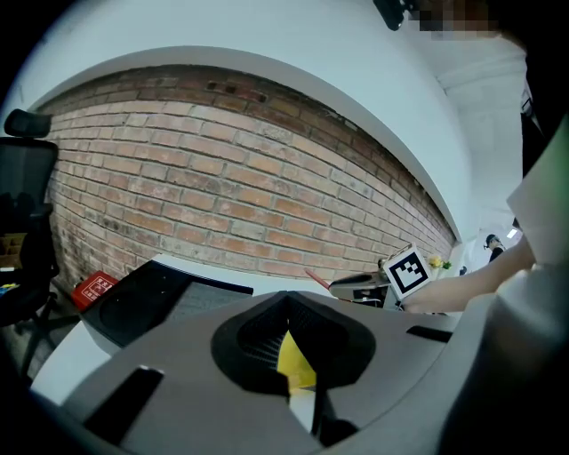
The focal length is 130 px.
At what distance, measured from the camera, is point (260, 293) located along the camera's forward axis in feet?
1.265

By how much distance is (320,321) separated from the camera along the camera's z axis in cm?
6.3

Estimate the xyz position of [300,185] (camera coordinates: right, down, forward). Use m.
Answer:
(0.053, -0.148, 0.460)

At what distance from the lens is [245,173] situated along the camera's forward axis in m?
0.406

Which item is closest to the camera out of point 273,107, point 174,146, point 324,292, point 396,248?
point 174,146

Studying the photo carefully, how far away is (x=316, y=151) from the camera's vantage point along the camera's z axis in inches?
17.65

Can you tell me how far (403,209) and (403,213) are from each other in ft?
0.091

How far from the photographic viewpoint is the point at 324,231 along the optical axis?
1.714 ft

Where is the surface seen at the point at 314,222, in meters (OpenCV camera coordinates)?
(0.111, -0.017, 0.503)

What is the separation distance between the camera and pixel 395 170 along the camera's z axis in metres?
0.565

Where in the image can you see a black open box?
[141,292]

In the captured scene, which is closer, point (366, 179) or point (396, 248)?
point (366, 179)

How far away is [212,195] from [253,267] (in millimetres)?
286

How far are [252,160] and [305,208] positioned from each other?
245mm

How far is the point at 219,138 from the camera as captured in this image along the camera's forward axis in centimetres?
35.9

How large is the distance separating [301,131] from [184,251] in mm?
593

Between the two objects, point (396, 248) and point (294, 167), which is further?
point (396, 248)

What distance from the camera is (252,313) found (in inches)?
2.59
